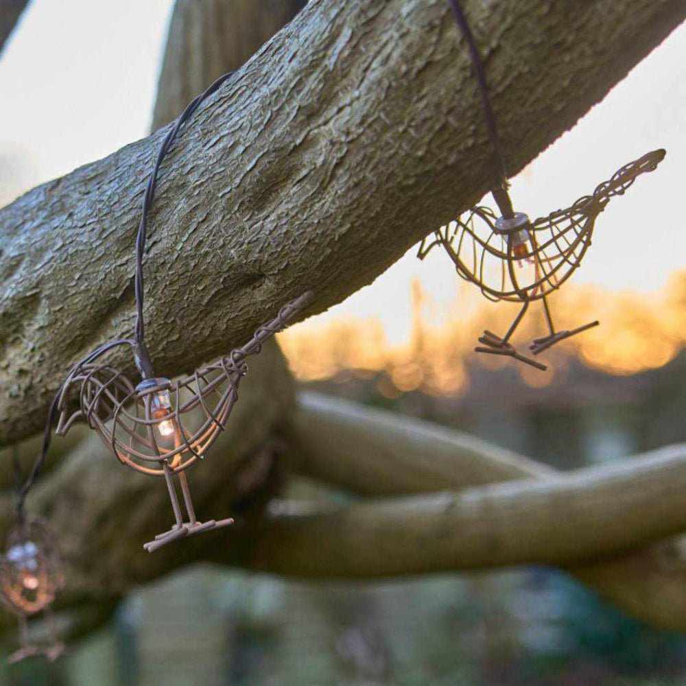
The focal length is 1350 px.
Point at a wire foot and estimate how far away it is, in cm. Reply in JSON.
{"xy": [184, 532], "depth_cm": 51.2}
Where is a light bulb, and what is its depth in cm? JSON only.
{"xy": [162, 411], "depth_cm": 52.7}
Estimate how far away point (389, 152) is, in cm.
50.7
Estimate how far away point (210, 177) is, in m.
0.555
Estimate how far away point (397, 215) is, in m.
0.530
